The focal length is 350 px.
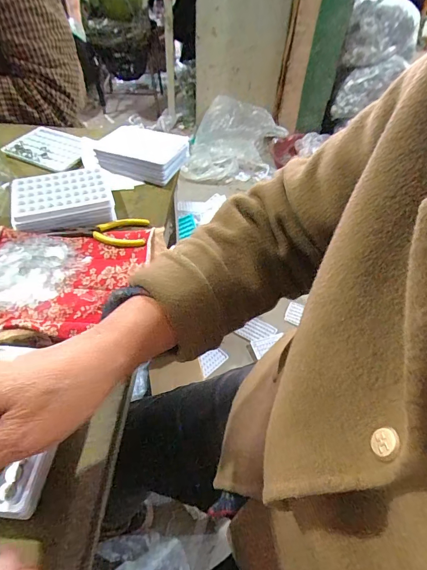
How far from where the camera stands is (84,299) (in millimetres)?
386

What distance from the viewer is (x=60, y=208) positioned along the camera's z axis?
0.46 metres

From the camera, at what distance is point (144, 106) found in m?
2.31

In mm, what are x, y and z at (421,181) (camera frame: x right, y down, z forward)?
(104, -51, 176)

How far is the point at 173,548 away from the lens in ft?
2.42

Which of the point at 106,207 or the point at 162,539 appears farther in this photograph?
the point at 162,539

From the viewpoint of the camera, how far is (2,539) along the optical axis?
258 mm

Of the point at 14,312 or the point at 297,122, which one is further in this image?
the point at 297,122

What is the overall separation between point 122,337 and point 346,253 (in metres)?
0.15

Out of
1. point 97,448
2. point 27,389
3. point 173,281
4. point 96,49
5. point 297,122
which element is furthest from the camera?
point 96,49

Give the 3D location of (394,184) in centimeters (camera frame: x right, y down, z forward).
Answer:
(9.2, -5.1, 18.0)

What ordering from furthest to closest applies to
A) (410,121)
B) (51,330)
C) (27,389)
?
1. (51,330)
2. (27,389)
3. (410,121)

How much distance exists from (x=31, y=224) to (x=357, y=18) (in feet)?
5.49

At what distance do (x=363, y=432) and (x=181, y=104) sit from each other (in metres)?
2.32

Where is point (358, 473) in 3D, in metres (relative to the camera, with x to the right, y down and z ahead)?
(0.074, 0.096, 0.177)

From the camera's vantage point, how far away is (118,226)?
482 mm

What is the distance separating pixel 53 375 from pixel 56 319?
0.18 meters

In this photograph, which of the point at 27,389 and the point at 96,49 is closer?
the point at 27,389

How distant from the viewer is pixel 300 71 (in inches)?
63.51

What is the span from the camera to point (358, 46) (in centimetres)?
153.6

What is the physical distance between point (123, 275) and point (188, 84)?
2.01m

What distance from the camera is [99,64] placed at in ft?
7.28

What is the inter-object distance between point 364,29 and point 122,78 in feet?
4.70
